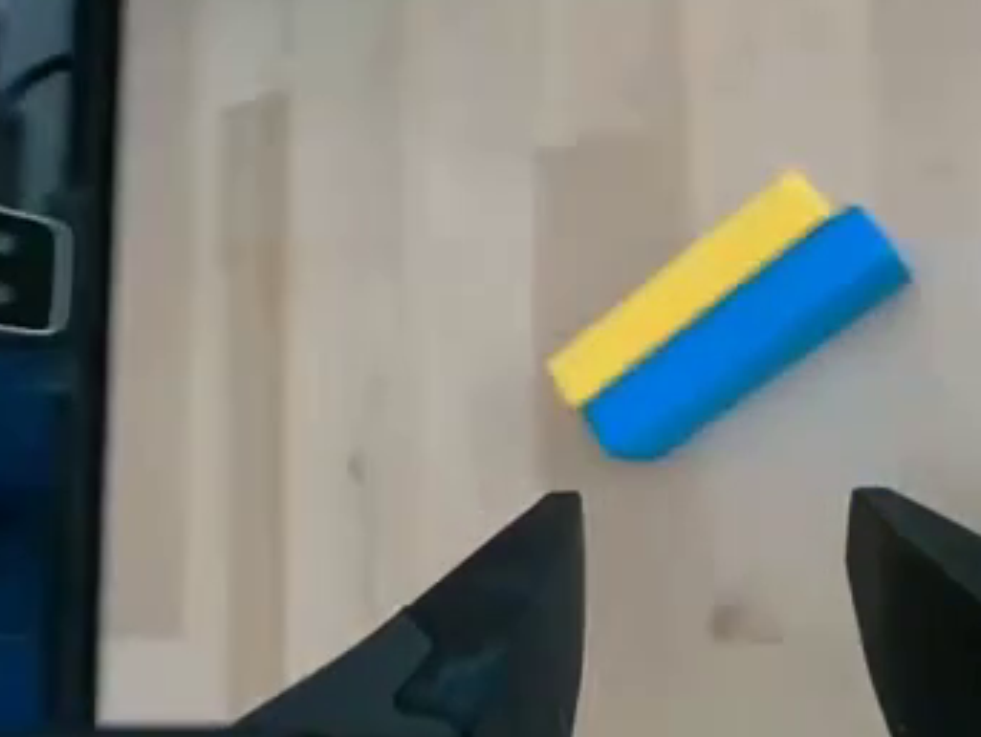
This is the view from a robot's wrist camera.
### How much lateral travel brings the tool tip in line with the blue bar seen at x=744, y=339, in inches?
0.6 in to the right.

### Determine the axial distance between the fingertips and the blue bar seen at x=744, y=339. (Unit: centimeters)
9.2 cm.

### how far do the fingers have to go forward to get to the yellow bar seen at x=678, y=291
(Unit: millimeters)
104 mm.

